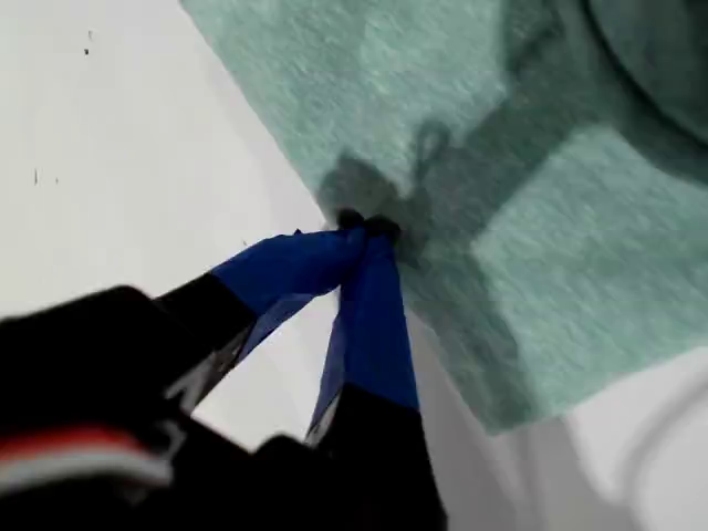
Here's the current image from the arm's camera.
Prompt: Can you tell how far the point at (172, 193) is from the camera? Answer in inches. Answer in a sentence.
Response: The estimated depth of the point at (172, 193) from the camera is 8.9 inches.

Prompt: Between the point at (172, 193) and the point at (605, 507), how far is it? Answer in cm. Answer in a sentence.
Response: The point at (172, 193) lies at a distance from the point at (605, 507) of about 18.9 centimeters.

